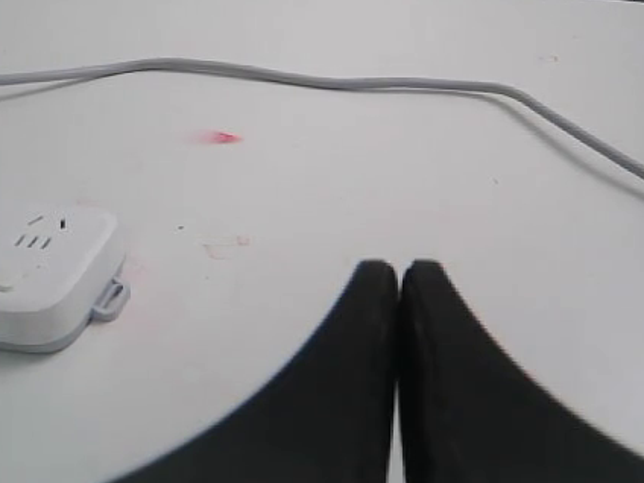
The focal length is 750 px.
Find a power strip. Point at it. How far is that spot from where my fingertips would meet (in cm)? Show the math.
Where the fingertips would meet: at (398, 355), depth ≈ 12.0 cm
Power strip: at (6, 274), depth ≈ 33.1 cm
Forward = object depth - fingertip depth = 33.1 - 12.0 = 21.1 cm
Right of the fingertips ≈ -16.9 cm
Down from the fingertips ≈ 2.3 cm
Total distance = √(forward² + right² + down²) = √(21.1² + (-16.9)² + 2.3²) = 27.1 cm
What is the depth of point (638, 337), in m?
0.352
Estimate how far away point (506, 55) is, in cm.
58.4
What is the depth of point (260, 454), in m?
0.063
